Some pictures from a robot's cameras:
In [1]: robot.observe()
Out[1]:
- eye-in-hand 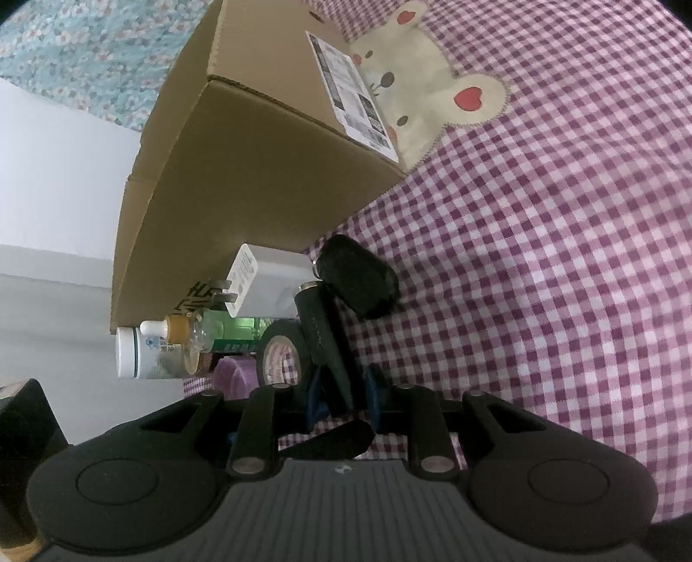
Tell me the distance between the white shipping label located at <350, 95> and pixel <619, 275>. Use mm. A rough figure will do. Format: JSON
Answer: {"result_mm": 155}
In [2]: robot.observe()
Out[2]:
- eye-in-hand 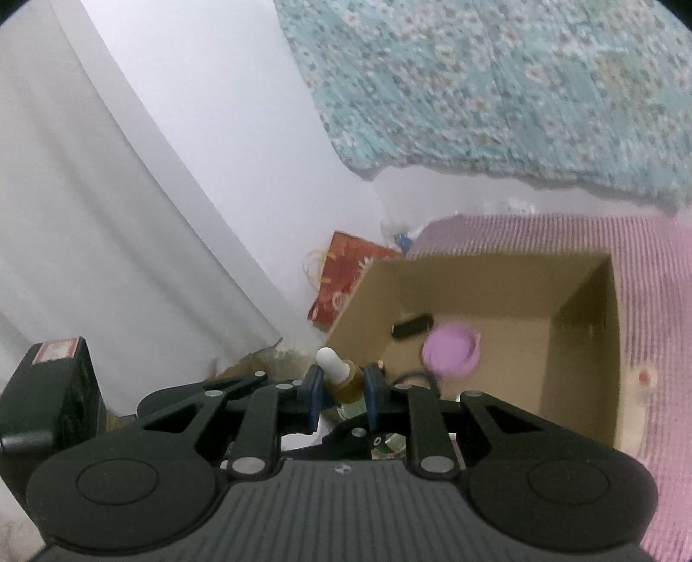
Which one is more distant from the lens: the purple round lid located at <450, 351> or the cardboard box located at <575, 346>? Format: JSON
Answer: {"result": "purple round lid"}
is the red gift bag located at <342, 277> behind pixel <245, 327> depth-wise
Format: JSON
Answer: {"result": false}
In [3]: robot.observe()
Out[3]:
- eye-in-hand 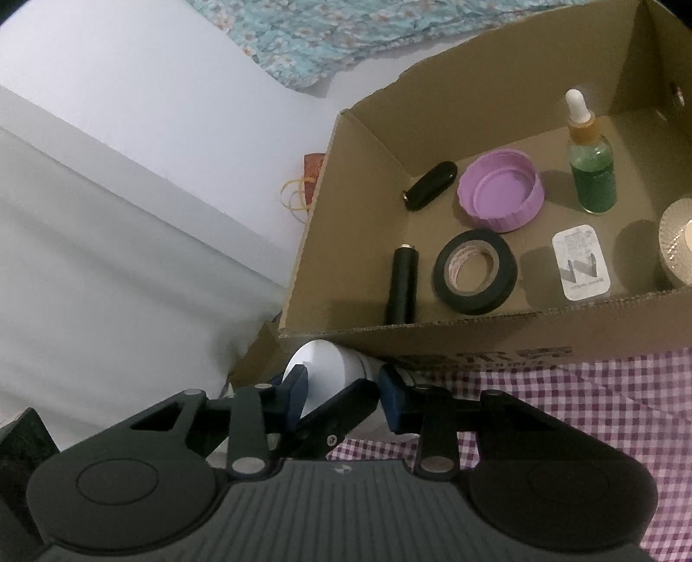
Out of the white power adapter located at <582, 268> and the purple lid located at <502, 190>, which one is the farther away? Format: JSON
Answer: {"result": "purple lid"}
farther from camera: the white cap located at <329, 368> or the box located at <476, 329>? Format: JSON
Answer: {"result": "white cap"}
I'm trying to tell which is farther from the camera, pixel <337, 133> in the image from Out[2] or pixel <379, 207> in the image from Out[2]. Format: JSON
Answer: {"result": "pixel <379, 207> in the image from Out[2]"}
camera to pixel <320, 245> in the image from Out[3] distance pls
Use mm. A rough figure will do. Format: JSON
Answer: {"result_mm": 211}
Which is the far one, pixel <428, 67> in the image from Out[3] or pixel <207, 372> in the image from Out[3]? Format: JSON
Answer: {"result": "pixel <207, 372> in the image from Out[3]"}
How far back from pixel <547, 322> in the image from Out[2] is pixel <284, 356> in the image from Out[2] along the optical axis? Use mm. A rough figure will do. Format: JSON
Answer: {"result_mm": 961}
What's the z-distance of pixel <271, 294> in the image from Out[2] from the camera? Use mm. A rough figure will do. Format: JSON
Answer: {"result_mm": 1019}
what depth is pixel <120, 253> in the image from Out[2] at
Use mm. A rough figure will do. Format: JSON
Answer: {"result_mm": 877}
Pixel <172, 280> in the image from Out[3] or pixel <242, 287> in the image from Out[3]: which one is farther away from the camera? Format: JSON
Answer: {"result": "pixel <242, 287> in the image from Out[3]"}
